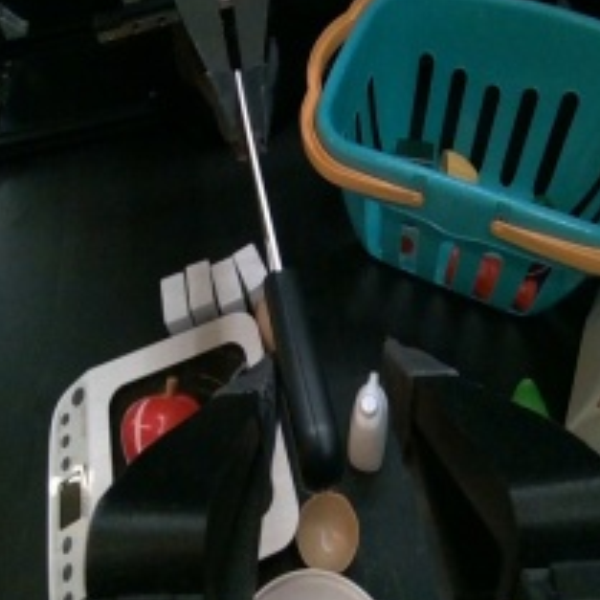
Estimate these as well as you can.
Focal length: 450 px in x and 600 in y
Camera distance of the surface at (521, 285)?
The range from the camera to the surface at (521, 285) is 0.327m.
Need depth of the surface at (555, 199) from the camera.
The depth of the surface at (555, 199) is 0.391m.
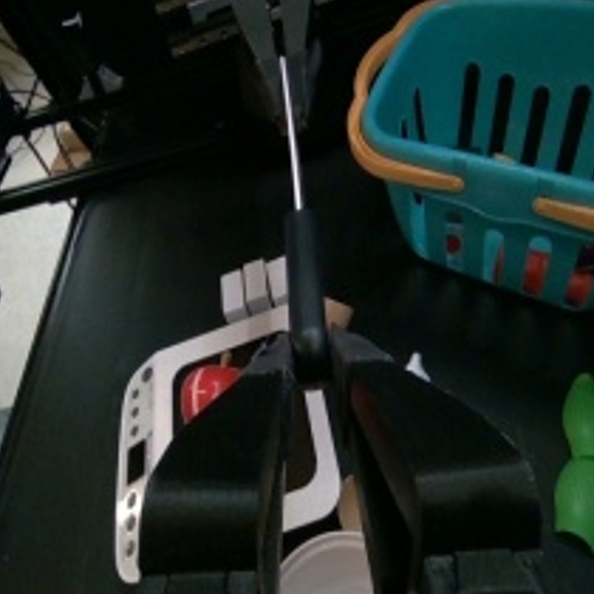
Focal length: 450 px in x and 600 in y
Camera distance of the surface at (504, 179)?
The range from the camera to the surface at (504, 179) is 0.289m.
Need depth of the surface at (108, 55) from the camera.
The depth of the surface at (108, 55) is 0.629m.
